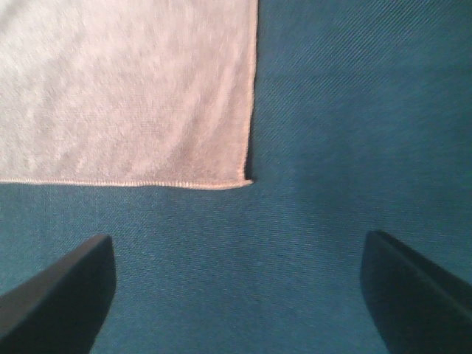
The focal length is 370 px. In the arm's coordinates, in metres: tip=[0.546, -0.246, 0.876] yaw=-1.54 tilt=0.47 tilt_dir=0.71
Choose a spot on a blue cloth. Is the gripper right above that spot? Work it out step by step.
Blue cloth: at (245, 271)
Where the gripper would land: (288, 212)
Gap right in the picture: about -0.030 m
Gap up in the picture: about -0.041 m
Picture right, in the arm's axes = (cos(yaw), sin(yaw)) = (cos(-1.54), sin(-1.54)) = (0.031, -1.000)
Picture up, in the arm's axes = (-sin(yaw), cos(yaw)) = (1.000, 0.031)
Move = gap right * picture right + gap up * picture up = -0.030 * (0.031, -1.000) + (-0.041) * (1.000, 0.031) = (-0.042, 0.029) m
Goal = tip + move = (0.546, -0.246) + (-0.042, 0.029) = (0.504, -0.217) m
Distance to move = sqrt((-0.042)^2 + 0.029^2) = 0.051 m
Lined up (within 0.02 m)? 0.051 >= 0.02, so no
